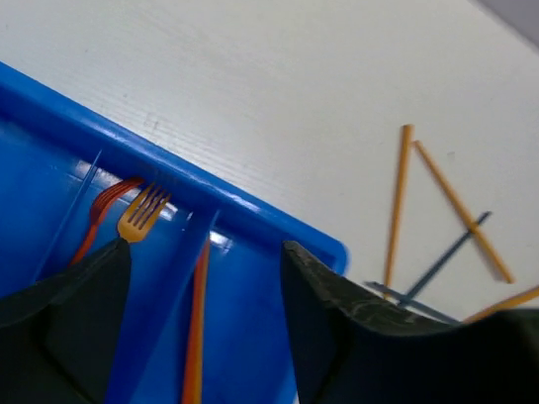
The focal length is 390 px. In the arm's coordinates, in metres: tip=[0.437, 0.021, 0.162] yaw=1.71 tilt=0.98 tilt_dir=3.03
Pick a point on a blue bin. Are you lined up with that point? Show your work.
Blue bin: at (11, 161)
Spot straight below the gripper: (143, 235)
Error right in the image: about -0.092 m
Error up in the image: about 0.051 m
Image right, in the arm's axes = (cos(yaw), sin(yaw)) = (cos(1.71), sin(1.71)) = (-0.139, 0.990)
Image up, in the arm's axes = (-sin(yaw), cos(yaw)) = (-0.990, -0.139)
Move = error right * image right + error up * image up = -0.092 * (-0.139, 0.990) + 0.051 * (-0.990, -0.139) = (-0.038, -0.098) m
Target = tip + move = (0.437, 0.021) + (-0.038, -0.098) = (0.399, -0.077) m
Length of the move = sqrt((-0.038)^2 + (-0.098)^2) = 0.105 m
Lined up (within 0.02 m)? 0.105 >= 0.02, so no
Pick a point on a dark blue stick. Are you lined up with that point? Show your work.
Dark blue stick: at (421, 282)
Spot straight below the gripper: (143, 235)
Error right in the image: about 0.274 m
Error up in the image: about -0.048 m
Image right, in the arm's axes = (cos(yaw), sin(yaw)) = (cos(1.71), sin(1.71)) = (-0.139, 0.990)
Image up, in the arm's axes = (-sin(yaw), cos(yaw)) = (-0.990, -0.139)
Move = error right * image right + error up * image up = 0.274 * (-0.139, 0.990) + (-0.048) * (-0.990, -0.139) = (0.009, 0.278) m
Target = tip + move = (0.437, 0.021) + (0.009, 0.278) = (0.446, 0.299) m
Length of the move = sqrt(0.009^2 + 0.278^2) = 0.278 m
Lined up (within 0.02 m)? 0.278 >= 0.02, so no
